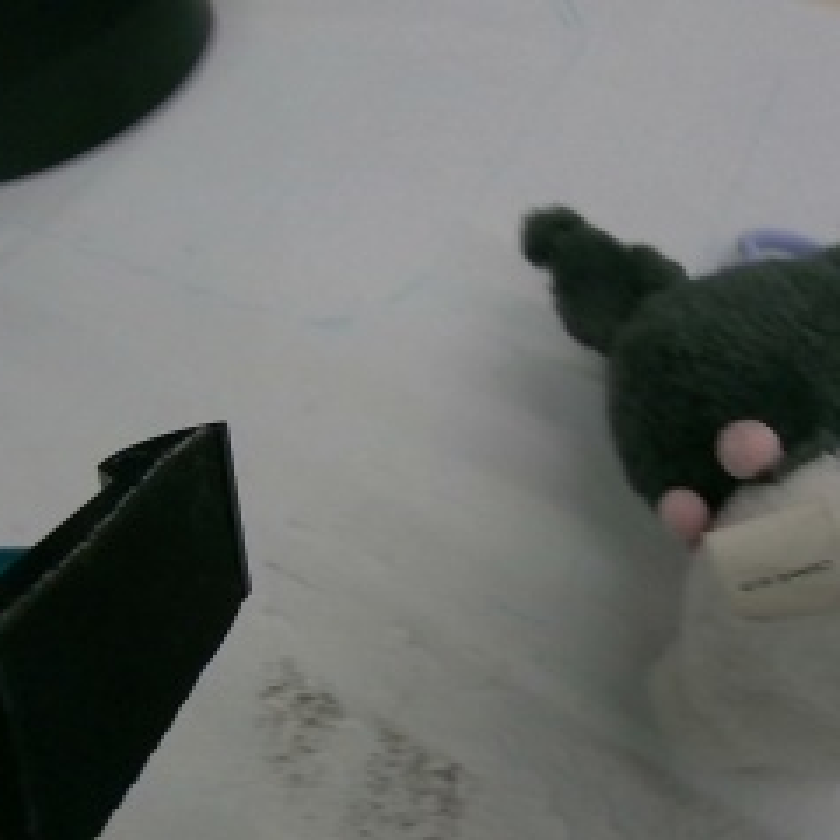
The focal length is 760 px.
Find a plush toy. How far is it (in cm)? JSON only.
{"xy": [824, 673], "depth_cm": 11.0}
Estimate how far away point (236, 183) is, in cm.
24.7
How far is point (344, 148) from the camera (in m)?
0.25
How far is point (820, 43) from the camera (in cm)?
26.4
